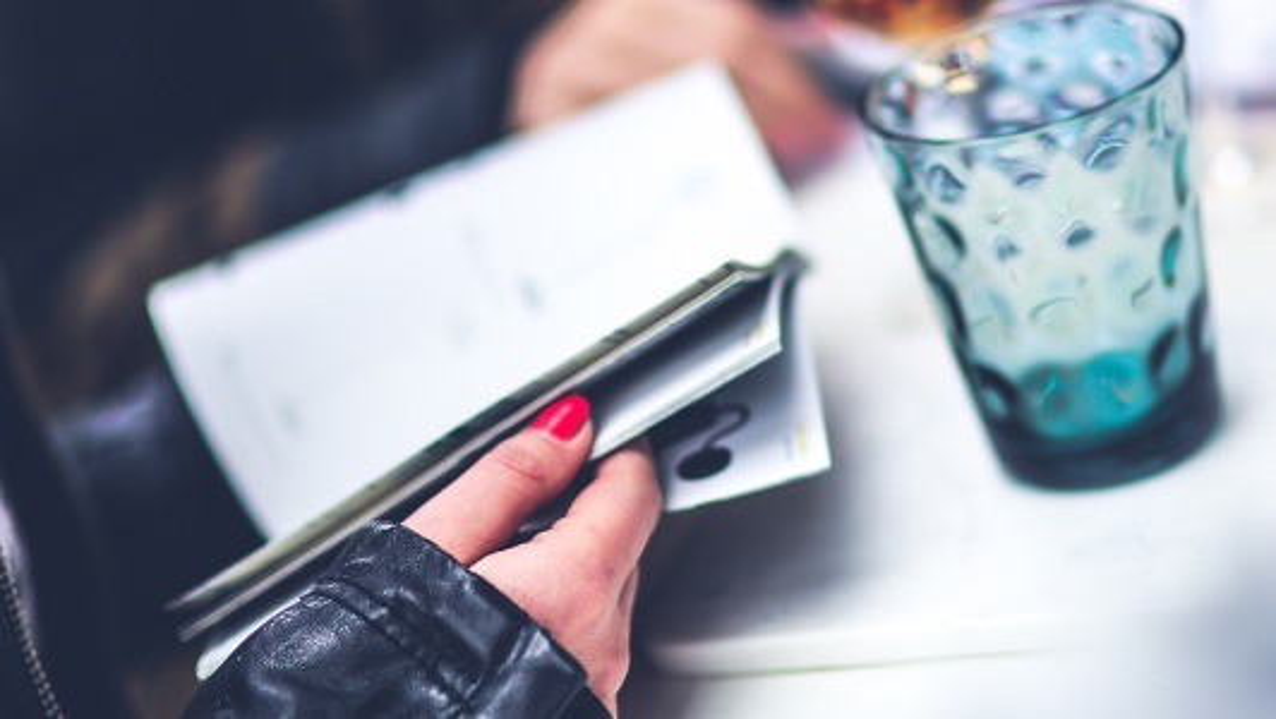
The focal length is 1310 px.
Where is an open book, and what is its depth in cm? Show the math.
Position in the image: (502, 329)
Opposite edges: (200, 425), (795, 233)
Size in the image = √((795 - 200)² + (425 - 233)²) = 625 px
Actual size ≈ 17.5 cm
Depth = focal length · actual size / size in the image = 1310 · 17.5 / 625 = 36.7 cm
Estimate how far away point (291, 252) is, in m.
0.40
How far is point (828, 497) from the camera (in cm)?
29.7
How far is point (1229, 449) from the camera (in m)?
0.27
